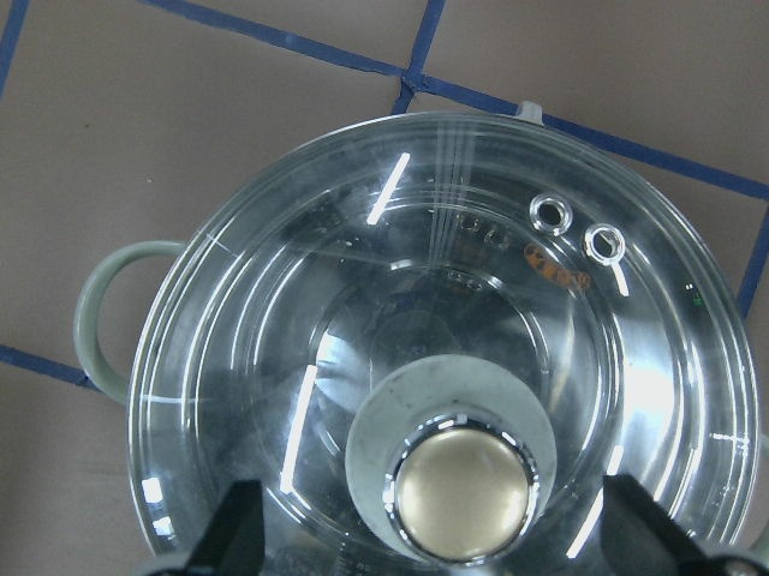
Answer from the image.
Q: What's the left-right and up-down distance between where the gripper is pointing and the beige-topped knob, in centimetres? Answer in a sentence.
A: Shift it 0.9 cm to the right and 0.4 cm up.
